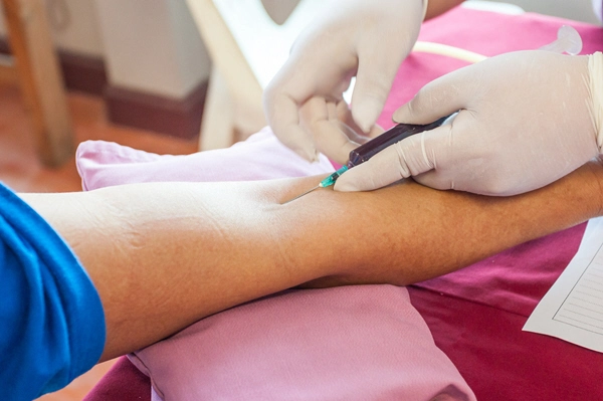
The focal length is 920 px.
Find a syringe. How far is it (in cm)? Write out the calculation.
Location: (375, 148)
Endpoints: (284, 202), (449, 116)
Apparent size = √((449 - 284)² + (202 - 116)²) = 186 px
Actual size ≈ 11.5 cm
Distance = focal length · actual size / apparent size = 920 · 11.5 / 186 = 56.9 cm
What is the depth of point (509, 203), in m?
0.59
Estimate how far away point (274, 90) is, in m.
0.61
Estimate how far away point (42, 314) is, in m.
0.45
